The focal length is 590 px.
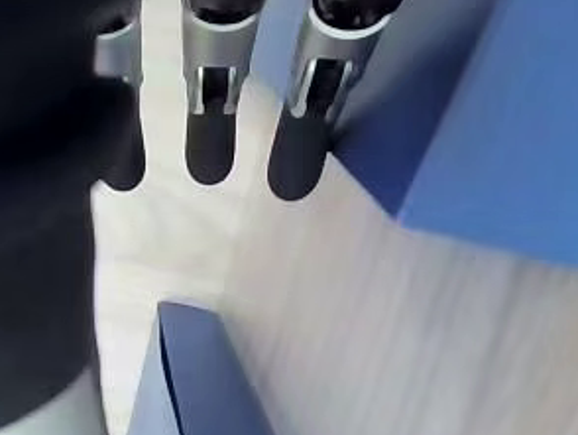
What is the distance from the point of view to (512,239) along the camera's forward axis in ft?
0.41

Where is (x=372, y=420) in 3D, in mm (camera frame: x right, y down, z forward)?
(24, 58, 175)

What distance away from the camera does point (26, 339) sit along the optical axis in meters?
0.06

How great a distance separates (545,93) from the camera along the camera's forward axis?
11.5 centimetres

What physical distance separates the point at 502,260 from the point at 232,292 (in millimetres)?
188

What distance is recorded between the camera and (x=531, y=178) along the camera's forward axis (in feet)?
0.40

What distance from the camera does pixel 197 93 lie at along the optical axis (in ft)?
0.46

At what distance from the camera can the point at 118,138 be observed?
0.202 ft

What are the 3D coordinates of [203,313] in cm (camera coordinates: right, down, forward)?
(-4.7, 5.2, 32.5)

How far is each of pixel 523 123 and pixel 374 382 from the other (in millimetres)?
89

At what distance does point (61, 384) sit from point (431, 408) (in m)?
0.12

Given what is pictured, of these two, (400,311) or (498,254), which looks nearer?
(498,254)

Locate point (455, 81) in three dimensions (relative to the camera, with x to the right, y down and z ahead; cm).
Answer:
(2.7, -2.2, 11.7)

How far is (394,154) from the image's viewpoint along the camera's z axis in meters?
0.13

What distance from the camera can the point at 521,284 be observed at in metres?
0.14

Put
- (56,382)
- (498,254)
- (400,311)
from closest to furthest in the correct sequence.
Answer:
(56,382)
(498,254)
(400,311)

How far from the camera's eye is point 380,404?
173 mm

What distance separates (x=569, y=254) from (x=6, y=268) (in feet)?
0.35

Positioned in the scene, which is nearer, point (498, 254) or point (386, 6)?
point (386, 6)

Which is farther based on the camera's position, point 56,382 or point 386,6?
point 386,6

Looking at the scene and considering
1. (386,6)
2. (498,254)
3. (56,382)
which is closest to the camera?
(56,382)

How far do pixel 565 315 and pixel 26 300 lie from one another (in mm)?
108

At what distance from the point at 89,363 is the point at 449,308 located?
4.42 inches
